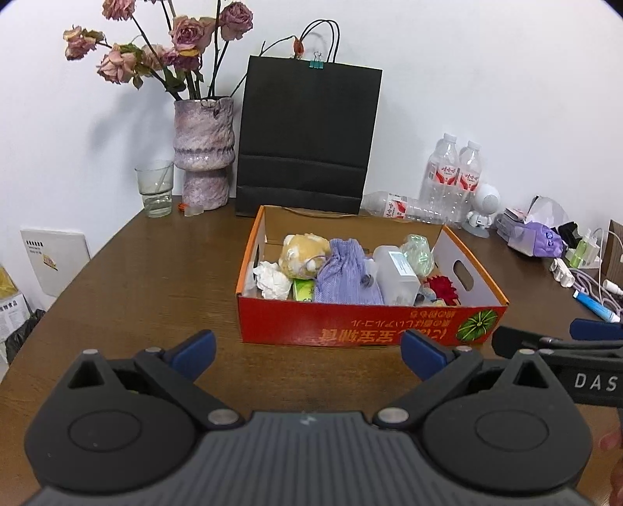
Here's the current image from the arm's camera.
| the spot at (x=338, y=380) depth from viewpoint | 287 mm |
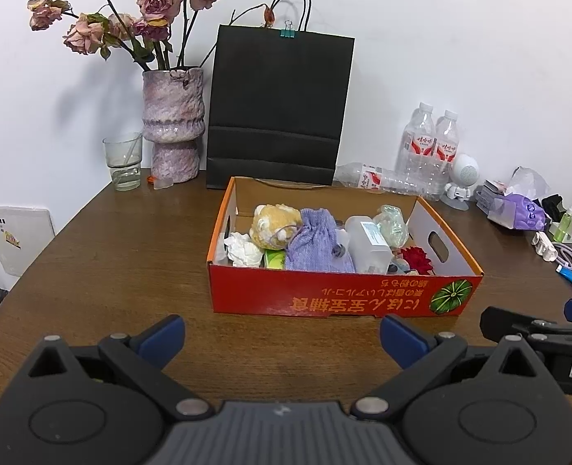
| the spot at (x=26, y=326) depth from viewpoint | 259 mm |
